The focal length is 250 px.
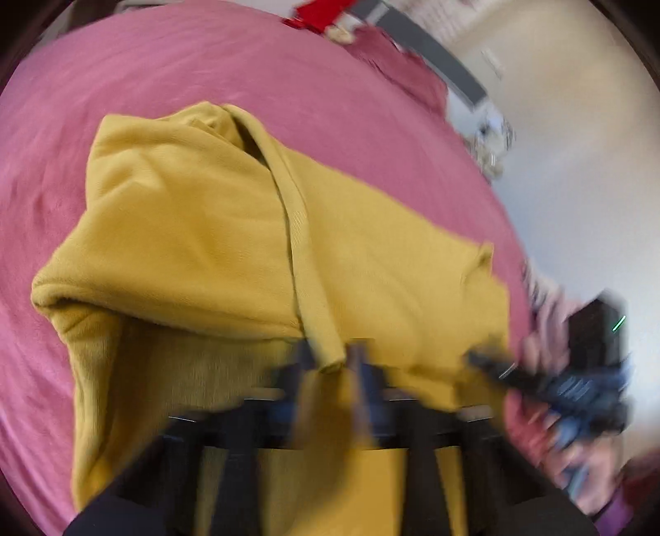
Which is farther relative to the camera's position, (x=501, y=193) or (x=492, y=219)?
(x=501, y=193)

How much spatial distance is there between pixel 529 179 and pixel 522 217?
341 millimetres

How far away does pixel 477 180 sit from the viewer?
648 millimetres

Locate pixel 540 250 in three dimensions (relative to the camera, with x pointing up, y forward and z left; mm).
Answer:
(205, 1289, -1439)

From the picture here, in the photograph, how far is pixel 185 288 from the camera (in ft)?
0.297

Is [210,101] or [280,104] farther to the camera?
[280,104]

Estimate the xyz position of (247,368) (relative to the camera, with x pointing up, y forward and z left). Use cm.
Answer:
(-4.3, 11.5, 4.0)

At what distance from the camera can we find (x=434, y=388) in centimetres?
18.1

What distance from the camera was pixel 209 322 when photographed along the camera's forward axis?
0.100 meters

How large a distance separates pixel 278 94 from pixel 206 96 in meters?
0.104

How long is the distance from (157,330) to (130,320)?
0.016 metres

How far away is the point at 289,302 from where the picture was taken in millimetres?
119

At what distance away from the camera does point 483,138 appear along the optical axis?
141.8 centimetres

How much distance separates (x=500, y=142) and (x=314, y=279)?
7.308ft

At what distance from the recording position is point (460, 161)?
63.3 cm

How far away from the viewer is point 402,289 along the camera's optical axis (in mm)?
186

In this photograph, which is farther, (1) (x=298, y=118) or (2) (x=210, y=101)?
(1) (x=298, y=118)

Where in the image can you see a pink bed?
(206, 62)
